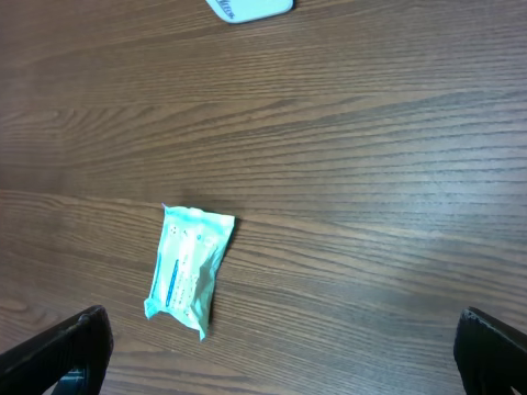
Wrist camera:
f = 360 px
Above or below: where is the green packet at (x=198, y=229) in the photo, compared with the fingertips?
Above
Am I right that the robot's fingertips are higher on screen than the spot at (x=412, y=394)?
Yes
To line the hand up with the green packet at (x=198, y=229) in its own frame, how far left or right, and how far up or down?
8.7 centimeters left and 11.4 centimeters down
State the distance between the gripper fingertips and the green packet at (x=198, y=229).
Around 28.7 centimeters
